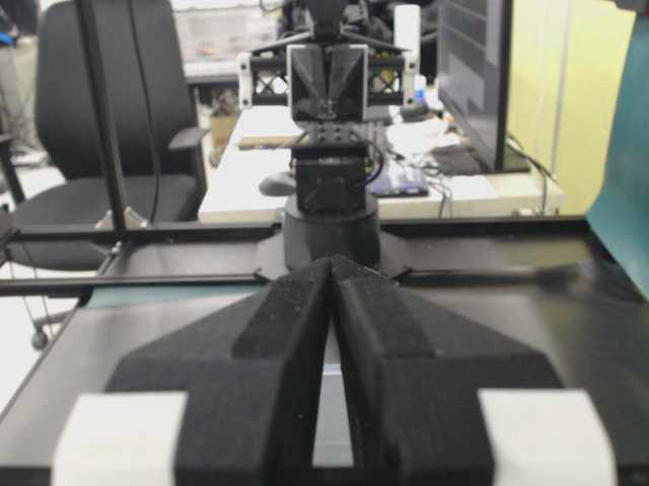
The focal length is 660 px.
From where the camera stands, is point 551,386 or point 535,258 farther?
point 535,258

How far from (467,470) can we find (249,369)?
0.100 ft

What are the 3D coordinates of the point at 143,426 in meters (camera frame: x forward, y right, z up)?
(0.080, -0.021, -0.021)

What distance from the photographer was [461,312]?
0.107 meters

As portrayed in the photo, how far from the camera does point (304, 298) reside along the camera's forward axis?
124 mm

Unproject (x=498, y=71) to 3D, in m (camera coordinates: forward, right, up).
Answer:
(1.008, 0.272, 0.277)

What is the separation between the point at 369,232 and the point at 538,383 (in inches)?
26.98

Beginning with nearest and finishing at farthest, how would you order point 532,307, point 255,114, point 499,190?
point 532,307 < point 499,190 < point 255,114

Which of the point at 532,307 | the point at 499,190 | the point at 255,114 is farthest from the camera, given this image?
the point at 255,114

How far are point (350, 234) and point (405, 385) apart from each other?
2.180ft

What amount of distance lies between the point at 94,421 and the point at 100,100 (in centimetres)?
85.6

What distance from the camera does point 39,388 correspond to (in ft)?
2.086

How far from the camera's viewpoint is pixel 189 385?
81mm

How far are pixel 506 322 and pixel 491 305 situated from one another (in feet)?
0.110

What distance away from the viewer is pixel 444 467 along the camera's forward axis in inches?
3.06

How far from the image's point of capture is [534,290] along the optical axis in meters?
0.751

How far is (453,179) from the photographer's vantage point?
1.196 meters

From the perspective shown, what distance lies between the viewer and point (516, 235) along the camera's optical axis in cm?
87.4

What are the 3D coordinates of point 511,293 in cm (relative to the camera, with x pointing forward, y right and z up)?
(74.8, 21.7, -4.6)

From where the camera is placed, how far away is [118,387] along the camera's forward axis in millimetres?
82

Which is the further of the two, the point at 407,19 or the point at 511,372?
the point at 407,19

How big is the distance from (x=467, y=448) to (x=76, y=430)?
0.155ft

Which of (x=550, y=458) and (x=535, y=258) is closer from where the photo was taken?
(x=550, y=458)
